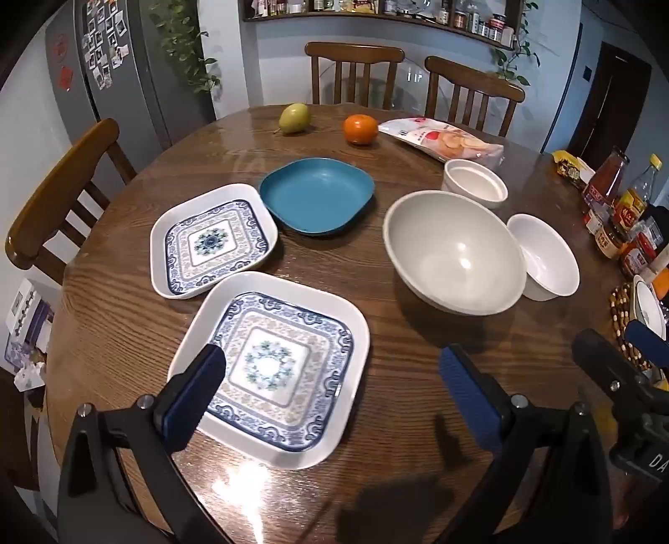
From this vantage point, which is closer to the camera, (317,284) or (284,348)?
(284,348)

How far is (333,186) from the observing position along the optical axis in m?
0.33

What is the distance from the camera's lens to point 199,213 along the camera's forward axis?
11.78 inches

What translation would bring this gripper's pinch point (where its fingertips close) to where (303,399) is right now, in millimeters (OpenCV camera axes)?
(-26, 63, 53)

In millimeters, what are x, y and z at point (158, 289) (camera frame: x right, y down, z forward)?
(-179, 16, 213)

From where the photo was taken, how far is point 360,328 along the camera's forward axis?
208mm

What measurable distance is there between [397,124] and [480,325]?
1.354 ft

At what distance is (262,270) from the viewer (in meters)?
0.26

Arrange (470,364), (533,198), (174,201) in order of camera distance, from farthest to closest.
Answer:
(533,198)
(174,201)
(470,364)

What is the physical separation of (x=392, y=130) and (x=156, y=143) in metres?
1.10

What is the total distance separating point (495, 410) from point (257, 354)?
0.18 metres

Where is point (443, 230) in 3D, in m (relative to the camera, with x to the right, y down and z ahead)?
(0.115, -0.047, 0.257)

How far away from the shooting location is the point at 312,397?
0.604 ft

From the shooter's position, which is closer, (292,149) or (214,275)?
(214,275)

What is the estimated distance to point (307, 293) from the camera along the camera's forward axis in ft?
0.73

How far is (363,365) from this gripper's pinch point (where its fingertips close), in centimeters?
8.0

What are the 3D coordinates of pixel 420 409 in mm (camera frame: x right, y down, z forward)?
(68, 111, 181)

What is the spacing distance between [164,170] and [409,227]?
45.3 centimetres

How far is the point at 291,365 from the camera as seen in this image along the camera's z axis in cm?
19.8

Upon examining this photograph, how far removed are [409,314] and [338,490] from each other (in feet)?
0.55

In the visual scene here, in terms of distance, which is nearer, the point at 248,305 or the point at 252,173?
the point at 248,305

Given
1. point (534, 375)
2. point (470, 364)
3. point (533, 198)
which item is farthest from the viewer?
point (533, 198)

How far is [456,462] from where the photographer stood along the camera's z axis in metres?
0.15

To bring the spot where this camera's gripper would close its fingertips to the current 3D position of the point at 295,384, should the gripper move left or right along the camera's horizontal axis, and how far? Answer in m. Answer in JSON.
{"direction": "left", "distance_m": 0.032}

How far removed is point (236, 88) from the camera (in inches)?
40.49

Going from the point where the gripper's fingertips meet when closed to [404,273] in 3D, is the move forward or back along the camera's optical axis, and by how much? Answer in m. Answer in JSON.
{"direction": "forward", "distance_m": 0.055}

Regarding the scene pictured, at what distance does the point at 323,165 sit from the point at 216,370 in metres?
0.31
